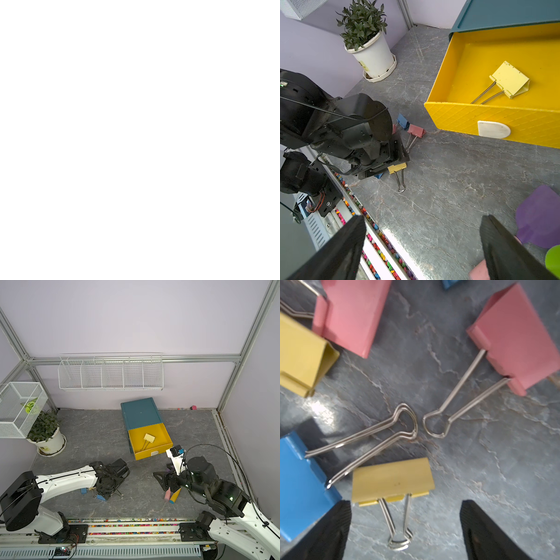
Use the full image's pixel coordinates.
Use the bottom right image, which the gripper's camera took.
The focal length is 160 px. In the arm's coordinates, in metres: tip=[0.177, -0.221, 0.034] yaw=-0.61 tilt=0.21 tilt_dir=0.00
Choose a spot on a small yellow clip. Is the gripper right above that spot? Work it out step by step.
Small yellow clip: pixel (392, 479)
Where the gripper would land: (396, 479)
Error right in the picture ≈ -0.004 m
Error up in the picture ≈ 0.012 m
Picture right, in the arm's axes = (cos(yaw), sin(yaw)) = (cos(-0.61), sin(-0.61)) = (0.820, -0.573)
Picture up, in the arm's axes = (-sin(yaw), cos(yaw)) = (0.573, 0.820)
Move = error right · picture right + error up · picture up = -0.004 · (0.820, -0.573) + 0.012 · (0.573, 0.820) = (0.004, 0.012) m
New position = tip + move = (0.177, -0.221) + (0.004, 0.012) = (0.181, -0.209) m
Length of the move = √(0.004² + 0.012²) = 0.013 m
Lined up (within 0.02 m)? 0.013 < 0.02, so yes
